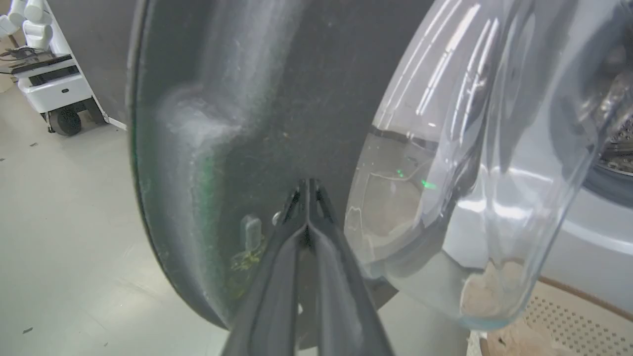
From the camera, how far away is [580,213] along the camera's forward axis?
40.1 cm

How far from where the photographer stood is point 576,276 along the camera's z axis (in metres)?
0.443

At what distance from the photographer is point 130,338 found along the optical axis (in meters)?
0.546

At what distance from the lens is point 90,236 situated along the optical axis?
2.602ft

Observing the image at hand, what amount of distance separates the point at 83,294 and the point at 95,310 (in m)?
0.076

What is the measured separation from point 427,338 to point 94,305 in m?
0.830

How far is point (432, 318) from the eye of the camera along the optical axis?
539mm

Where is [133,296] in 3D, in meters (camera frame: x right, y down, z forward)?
(-0.486, 0.334, 0.629)

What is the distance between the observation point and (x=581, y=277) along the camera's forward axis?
17.26 inches

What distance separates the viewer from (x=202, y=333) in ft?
1.830

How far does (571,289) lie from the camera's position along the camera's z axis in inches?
16.23

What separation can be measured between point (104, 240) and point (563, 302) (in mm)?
1214

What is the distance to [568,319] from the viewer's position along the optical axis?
43.1 centimetres

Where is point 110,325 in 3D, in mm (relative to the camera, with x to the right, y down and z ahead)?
(-503, 377, 568)

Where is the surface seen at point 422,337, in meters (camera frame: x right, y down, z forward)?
(0.233, 0.358, 0.510)
